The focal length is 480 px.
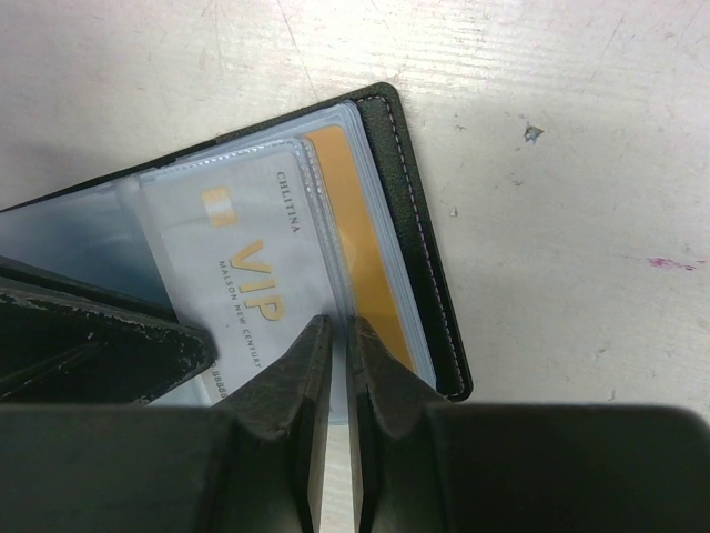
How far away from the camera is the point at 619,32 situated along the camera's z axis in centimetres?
12.7

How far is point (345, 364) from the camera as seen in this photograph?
0.156 metres

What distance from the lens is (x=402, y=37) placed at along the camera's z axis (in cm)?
13.7

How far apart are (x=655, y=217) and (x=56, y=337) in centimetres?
17.1

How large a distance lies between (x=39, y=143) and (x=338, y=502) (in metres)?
0.172

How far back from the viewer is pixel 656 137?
132mm

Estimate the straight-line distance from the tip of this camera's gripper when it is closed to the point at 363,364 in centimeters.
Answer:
4.7

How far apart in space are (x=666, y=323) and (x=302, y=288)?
4.36 inches

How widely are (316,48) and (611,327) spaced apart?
0.123 metres

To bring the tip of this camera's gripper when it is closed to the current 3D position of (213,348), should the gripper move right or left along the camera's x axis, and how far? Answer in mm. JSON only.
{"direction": "left", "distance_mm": 42}

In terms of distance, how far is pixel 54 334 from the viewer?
0.129m

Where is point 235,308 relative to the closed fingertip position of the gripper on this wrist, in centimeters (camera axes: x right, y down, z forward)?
(-3.3, -0.5, 0.5)

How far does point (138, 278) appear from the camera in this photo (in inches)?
6.40

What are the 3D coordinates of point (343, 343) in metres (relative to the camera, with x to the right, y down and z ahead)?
(-0.004, 0.025, 0.154)

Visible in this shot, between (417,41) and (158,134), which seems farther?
(158,134)

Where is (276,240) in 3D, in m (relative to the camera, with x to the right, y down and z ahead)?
(-0.024, -0.008, 0.146)

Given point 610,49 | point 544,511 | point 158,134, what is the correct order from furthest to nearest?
point 158,134 > point 610,49 > point 544,511

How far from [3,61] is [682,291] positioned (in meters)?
0.231

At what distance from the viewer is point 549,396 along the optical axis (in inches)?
6.23

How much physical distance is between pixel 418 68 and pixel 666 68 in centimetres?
6.5

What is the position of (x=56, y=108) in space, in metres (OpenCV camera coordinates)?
(-0.103, -0.054, 0.162)

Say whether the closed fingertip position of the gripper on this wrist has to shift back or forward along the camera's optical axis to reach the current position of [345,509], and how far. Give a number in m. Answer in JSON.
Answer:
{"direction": "forward", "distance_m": 0.036}

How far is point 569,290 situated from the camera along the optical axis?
0.148 metres

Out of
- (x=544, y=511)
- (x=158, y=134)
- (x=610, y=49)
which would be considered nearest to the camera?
(x=544, y=511)

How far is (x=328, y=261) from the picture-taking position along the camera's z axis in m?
0.147

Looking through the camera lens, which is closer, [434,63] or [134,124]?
[434,63]
